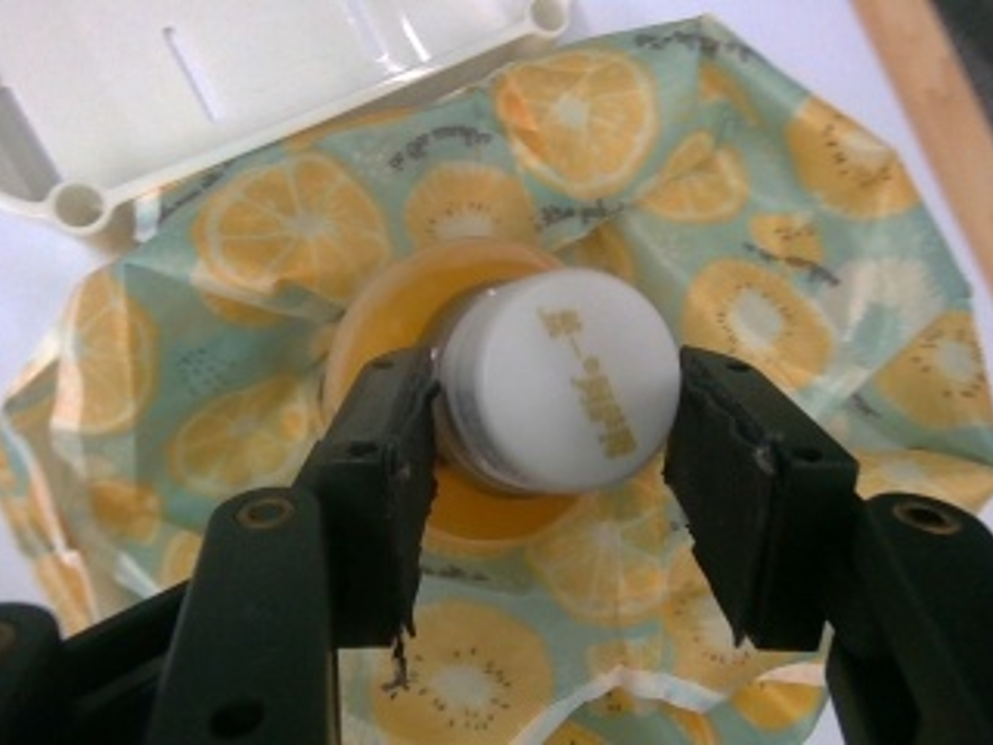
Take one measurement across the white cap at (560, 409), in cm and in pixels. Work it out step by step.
Real size ≈ 2.9 cm
Opposite edges: (560, 268), (560, 492)
Size in pixels = 492 - 268 = 224 px
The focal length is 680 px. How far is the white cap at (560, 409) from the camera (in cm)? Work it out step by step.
Depth = focal length · real size / size in pixels = 680 · 2.9 / 224 = 8.8 cm
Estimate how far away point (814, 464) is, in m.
0.071
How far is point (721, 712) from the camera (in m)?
0.207
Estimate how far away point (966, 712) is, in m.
0.048
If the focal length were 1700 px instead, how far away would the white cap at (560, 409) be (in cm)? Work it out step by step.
Depth = focal length · real size / size in pixels = 1700 · 2.9 / 224 = 22.0 cm
